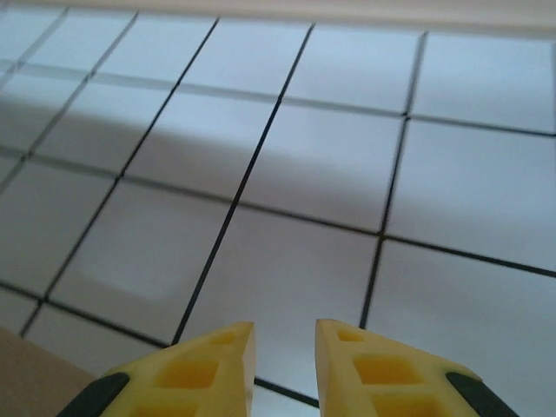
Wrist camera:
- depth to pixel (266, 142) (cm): 26.0
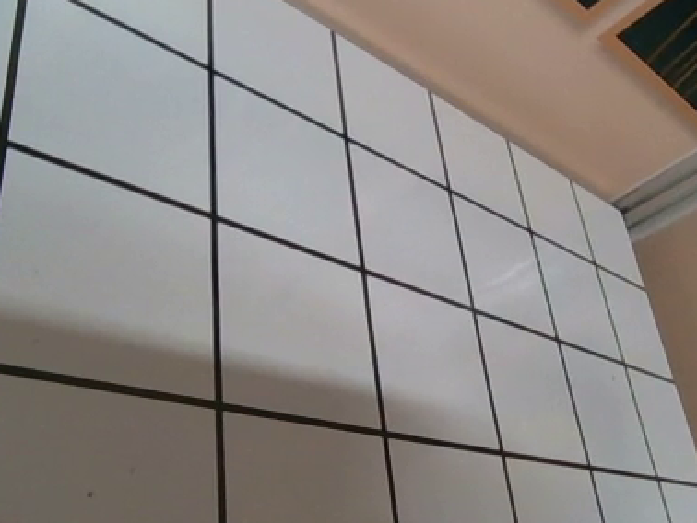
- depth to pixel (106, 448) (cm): 27.5
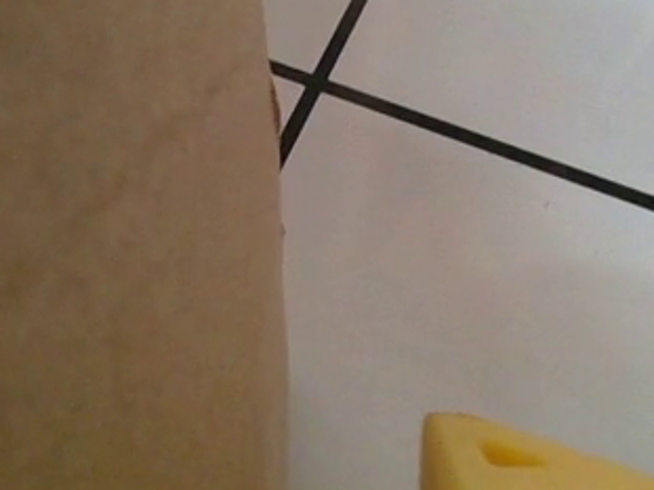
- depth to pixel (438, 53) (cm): 20.2
